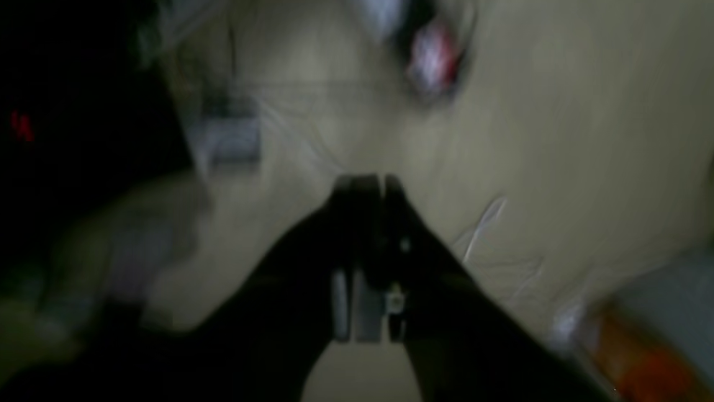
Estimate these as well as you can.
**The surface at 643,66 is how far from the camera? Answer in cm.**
66.9 centimeters

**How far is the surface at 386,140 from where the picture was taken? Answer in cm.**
64.4 centimeters

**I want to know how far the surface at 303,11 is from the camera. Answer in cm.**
53.4 centimeters

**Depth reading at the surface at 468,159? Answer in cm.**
69.2 centimeters

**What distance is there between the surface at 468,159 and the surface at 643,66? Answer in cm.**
33.6 centimeters

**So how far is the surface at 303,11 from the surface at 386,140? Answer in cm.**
22.3 centimeters

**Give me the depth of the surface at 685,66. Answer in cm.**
68.5 centimeters

